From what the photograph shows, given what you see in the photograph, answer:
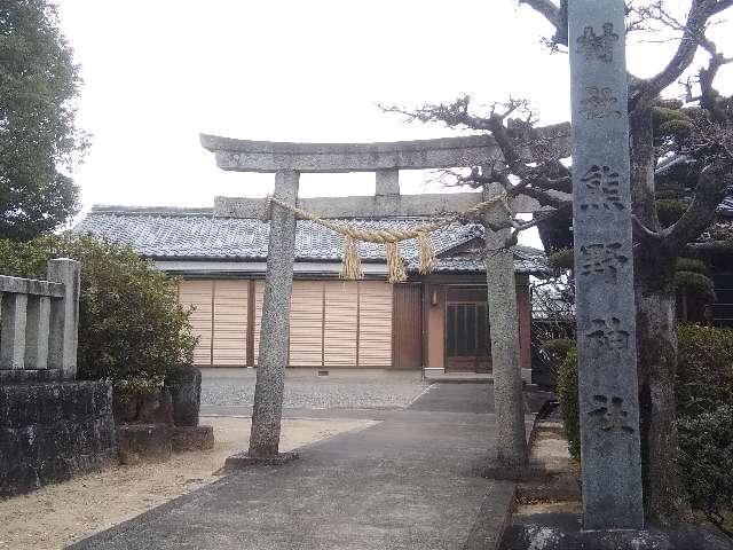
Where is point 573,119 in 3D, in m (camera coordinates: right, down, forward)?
(0.98, -0.73, 3.03)

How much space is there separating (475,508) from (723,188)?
299 centimetres

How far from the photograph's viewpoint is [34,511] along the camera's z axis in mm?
5258

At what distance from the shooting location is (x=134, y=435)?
24.5 ft

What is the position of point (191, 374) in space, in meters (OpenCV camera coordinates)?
(-2.38, 1.35, 8.76)

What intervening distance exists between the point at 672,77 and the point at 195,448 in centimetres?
704

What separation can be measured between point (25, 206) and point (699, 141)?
17231 mm

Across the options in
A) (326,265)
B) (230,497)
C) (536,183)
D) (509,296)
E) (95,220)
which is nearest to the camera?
(536,183)

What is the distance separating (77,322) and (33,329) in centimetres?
62

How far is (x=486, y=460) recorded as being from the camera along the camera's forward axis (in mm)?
7016

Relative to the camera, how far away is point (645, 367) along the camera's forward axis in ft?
11.9

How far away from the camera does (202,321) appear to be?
19547 mm

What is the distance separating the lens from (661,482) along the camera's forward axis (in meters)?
3.54

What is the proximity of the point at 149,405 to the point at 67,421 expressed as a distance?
176cm

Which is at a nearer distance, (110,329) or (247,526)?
(247,526)

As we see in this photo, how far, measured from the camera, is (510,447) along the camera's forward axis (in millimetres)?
6207

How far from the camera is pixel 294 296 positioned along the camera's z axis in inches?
784

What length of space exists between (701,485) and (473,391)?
39.4ft

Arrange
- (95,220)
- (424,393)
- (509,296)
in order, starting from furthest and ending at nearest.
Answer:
1. (95,220)
2. (424,393)
3. (509,296)

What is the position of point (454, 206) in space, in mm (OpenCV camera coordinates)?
(938, -730, 6883)

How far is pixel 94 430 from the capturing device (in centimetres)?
686

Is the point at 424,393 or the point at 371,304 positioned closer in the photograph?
the point at 424,393

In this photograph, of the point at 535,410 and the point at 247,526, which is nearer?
the point at 247,526
